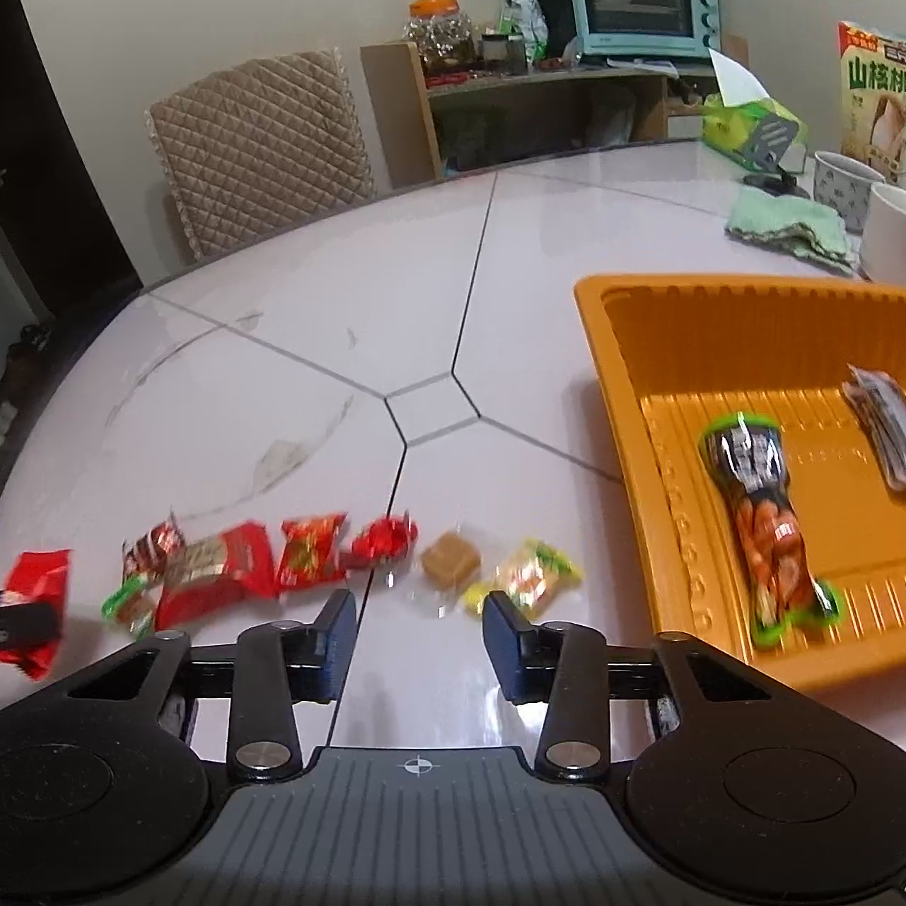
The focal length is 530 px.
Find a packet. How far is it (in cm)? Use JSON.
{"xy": [742, 454], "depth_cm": 21.8}
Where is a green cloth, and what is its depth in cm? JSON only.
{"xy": [801, 227], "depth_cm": 33.3}
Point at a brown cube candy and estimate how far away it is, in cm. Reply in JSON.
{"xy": [452, 559], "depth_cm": 22.5}
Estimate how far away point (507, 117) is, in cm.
119.9
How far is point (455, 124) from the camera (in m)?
1.180
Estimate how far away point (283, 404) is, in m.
0.338
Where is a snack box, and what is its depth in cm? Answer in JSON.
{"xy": [687, 351], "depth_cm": 25.8}
